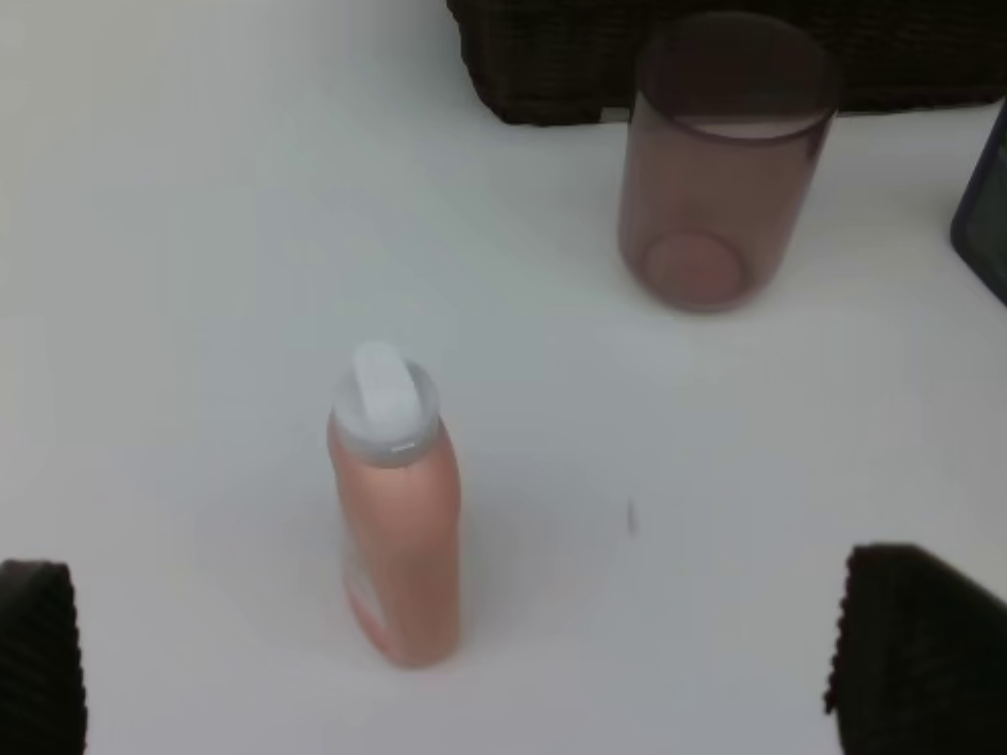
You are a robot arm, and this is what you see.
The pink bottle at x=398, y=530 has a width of 3.5cm.
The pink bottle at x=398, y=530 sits 32.1cm from the camera.
